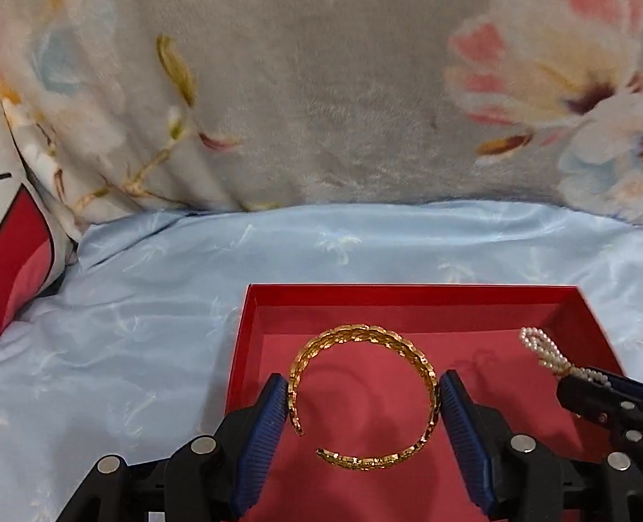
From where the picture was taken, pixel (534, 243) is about 0.282 m away.
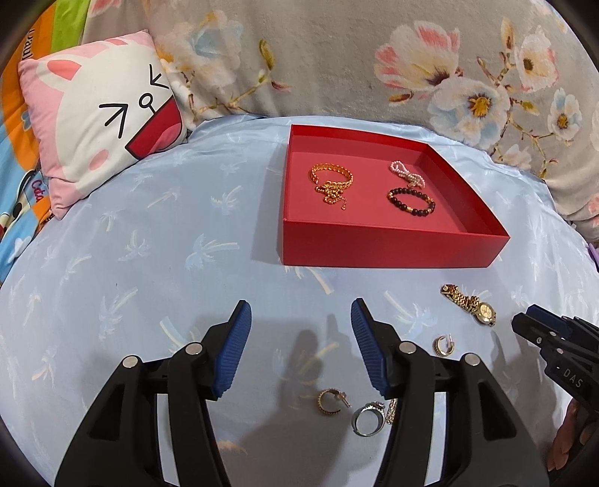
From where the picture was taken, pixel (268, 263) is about 0.194 m away.
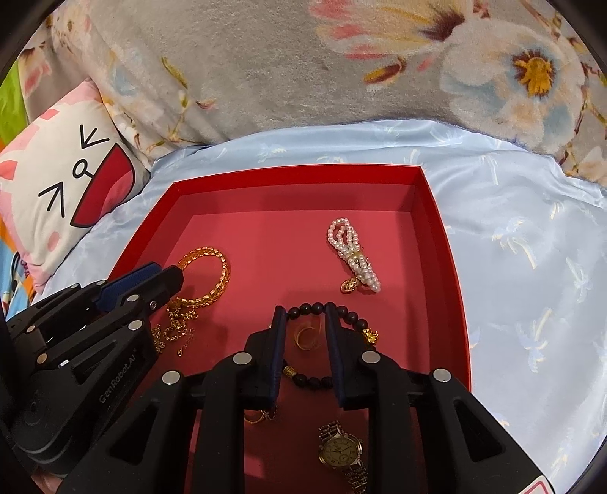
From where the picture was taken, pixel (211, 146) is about 0.351 m away.
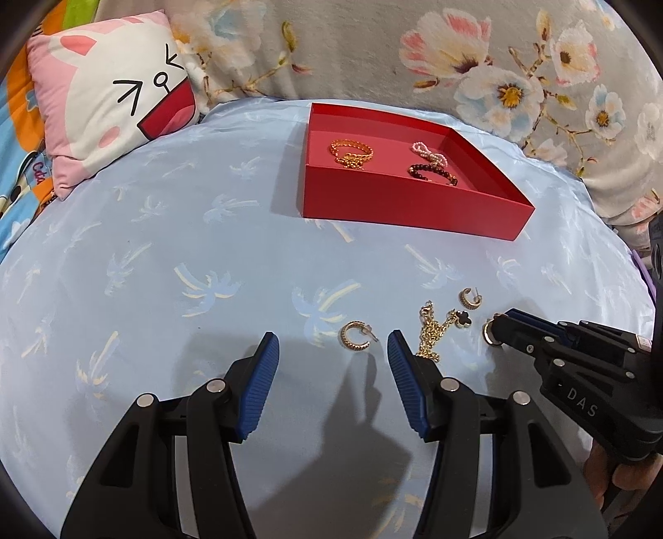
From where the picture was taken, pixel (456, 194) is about 0.194 m away.
